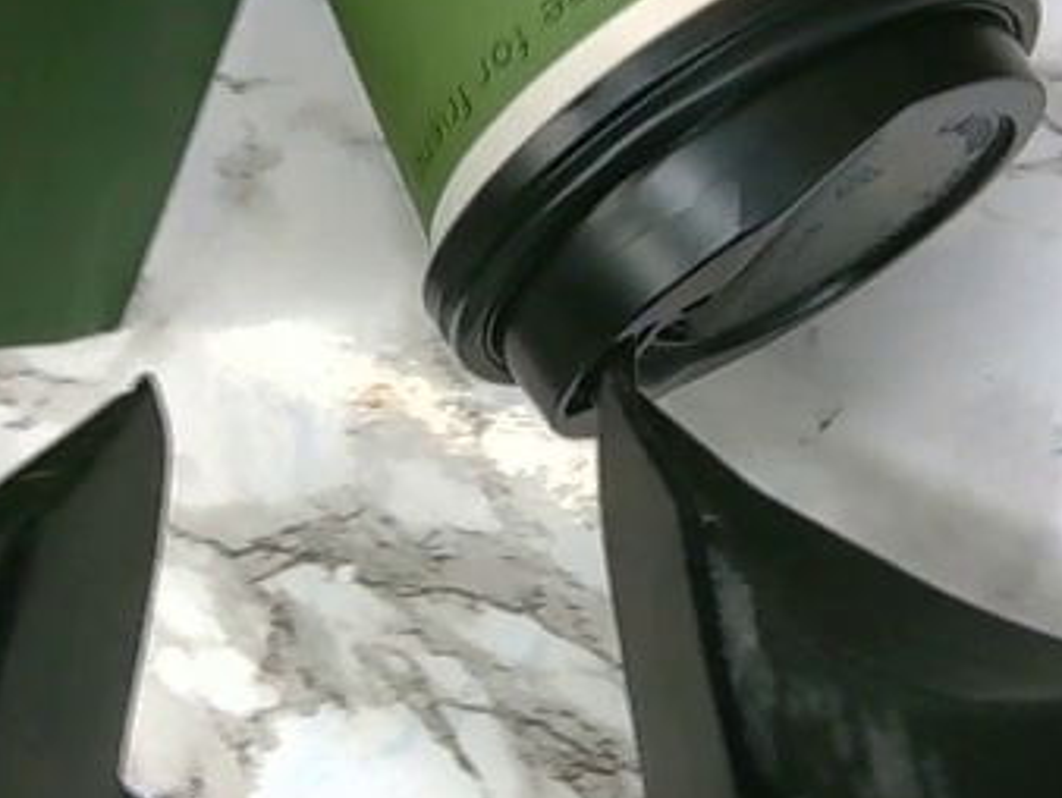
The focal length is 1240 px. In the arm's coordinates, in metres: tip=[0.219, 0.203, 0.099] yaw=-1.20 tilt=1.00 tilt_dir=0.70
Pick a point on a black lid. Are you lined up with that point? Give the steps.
Black lid: pixel (793, 133)
Where the gripper would land, going straight down: (607, 390)
Error right in the picture ≈ 0.049 m
Error up in the picture ≈ 0.032 m
Picture right, in the arm's axes = (cos(yaw), sin(yaw)) = (cos(-1.20), sin(-1.20)) = (0.362, -0.932)
Picture up, in the arm's axes = (-sin(yaw), cos(yaw)) = (0.932, 0.362)
Move = error right × picture right + error up × picture up = 0.049 × (0.362, -0.932) + 0.032 × (0.932, 0.362) = (0.048, -0.034) m
Target = tip + move = (0.219, 0.203) + (0.048, -0.034) = (0.267, 0.169) m
Distance to move = √(0.048² + (-0.034)²) = 0.059 m
Lined up (within 0.02 m)? 0.059 ≥ 0.02, so no
